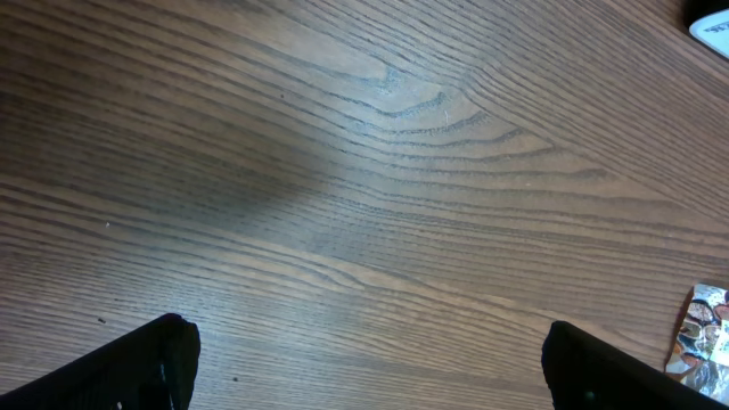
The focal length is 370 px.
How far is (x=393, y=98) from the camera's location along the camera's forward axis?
21.7 centimetres

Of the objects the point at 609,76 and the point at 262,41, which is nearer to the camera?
the point at 262,41

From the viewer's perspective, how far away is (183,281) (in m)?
0.221

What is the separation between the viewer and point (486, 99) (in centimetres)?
23.2

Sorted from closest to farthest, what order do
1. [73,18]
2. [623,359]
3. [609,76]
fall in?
1. [623,359]
2. [73,18]
3. [609,76]

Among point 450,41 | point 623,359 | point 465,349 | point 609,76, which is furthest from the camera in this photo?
point 465,349

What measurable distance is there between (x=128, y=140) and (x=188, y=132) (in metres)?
0.030

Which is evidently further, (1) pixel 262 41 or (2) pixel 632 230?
(2) pixel 632 230

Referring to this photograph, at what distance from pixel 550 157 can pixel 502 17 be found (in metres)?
0.099

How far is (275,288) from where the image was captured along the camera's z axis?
0.778ft

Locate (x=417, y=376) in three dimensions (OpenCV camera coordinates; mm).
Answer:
(40, 135, 291)

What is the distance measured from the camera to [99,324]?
217 millimetres

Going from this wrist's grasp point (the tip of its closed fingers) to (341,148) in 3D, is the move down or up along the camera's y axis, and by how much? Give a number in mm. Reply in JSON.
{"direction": "up", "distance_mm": 68}

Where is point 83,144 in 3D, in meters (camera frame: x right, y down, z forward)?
(-0.143, -0.031, 0.186)

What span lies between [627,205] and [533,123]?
117 millimetres

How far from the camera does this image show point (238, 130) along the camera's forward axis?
0.662 ft

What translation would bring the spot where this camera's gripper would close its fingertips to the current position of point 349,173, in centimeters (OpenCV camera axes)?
(-0.9, -5.3, 13.0)

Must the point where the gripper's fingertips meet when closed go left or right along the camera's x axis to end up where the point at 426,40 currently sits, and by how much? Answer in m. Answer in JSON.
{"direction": "right", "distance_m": 0.035}

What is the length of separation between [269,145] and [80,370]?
158mm

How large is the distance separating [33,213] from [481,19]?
0.266m

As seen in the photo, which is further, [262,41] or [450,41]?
[450,41]

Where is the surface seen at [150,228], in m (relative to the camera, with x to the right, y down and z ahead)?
(-0.121, 0.013, 0.207)

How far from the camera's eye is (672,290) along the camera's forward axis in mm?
335

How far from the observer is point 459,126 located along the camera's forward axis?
233mm

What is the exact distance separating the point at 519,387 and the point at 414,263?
6.81 inches

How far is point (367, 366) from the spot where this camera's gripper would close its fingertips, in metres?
0.200

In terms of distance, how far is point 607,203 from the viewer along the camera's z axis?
0.927 ft
